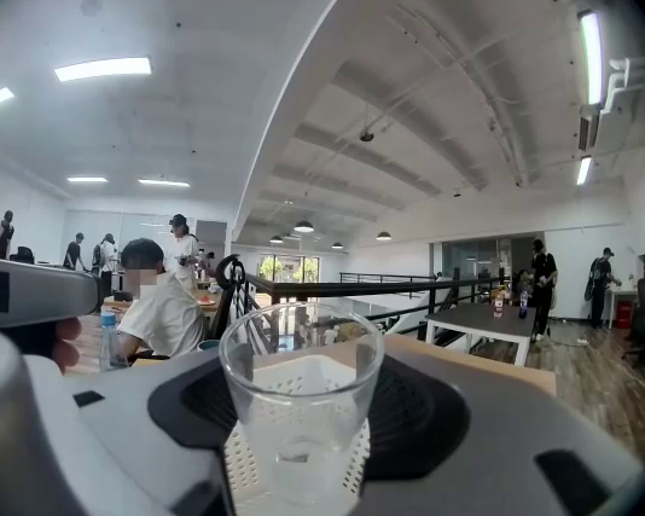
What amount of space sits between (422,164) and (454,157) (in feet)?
2.533

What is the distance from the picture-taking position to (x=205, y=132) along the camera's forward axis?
2703mm

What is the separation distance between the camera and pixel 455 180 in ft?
13.793

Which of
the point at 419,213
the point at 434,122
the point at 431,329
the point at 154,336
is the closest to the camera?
the point at 154,336

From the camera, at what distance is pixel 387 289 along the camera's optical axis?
125.5 cm

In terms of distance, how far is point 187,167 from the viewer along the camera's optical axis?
3769 mm

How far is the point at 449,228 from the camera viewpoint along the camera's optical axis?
491.8 cm

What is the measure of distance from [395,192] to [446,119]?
3.093 m

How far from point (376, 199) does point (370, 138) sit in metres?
3.661

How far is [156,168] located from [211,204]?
192.1 cm

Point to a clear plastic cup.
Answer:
(301, 403)

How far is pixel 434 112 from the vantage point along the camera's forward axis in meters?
2.244

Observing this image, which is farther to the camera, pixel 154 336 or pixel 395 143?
pixel 395 143

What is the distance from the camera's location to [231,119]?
2.494m

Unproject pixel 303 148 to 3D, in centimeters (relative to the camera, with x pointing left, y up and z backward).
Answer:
(35.6, 229.1, -345.9)

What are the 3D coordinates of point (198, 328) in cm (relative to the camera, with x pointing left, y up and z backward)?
(56.8, -33.0, -70.8)

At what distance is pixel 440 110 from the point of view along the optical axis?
7.081 ft

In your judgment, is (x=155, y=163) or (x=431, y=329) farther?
(x=155, y=163)
